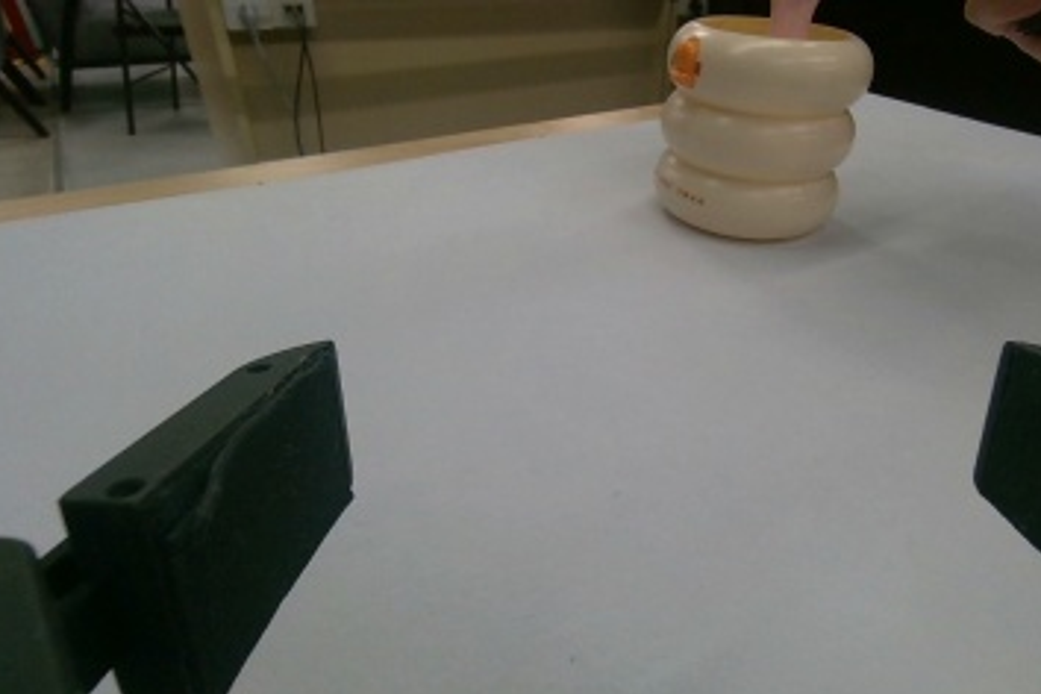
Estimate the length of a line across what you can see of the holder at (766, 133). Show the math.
Actual size ≈ 9.6 cm
Edges: (670, 97), (850, 149)
Size in the image = √((850 − 670)² + (149 − 97)²) = 187 px
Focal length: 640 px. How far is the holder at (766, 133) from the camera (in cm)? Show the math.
Distance from the camera = focal length × actual size / size in the image = 640 × 9.6 / 187 = 32.9 cm
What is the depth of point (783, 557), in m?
0.174
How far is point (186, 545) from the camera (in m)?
0.056
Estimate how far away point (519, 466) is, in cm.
19.7
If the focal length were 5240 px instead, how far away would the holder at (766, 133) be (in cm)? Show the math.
Distance from the camera = focal length × actual size / size in the image = 5240 × 9.6 / 187 = 269.0 cm
